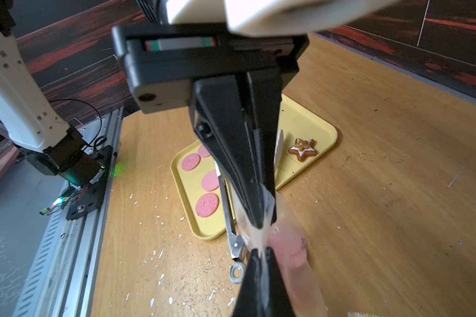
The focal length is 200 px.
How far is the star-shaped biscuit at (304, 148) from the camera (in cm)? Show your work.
Real size ≈ 4.6 cm
Edge pixels: (297, 158), (312, 139)
Apparent size = √((312 − 297)² + (158 − 139)²) = 24 px
Depth = focal length × real size ÷ apparent size = 200 × 4.6 ÷ 24 = 38.3 cm
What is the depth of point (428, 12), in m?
0.376
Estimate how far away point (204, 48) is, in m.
0.097
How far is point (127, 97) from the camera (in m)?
0.704
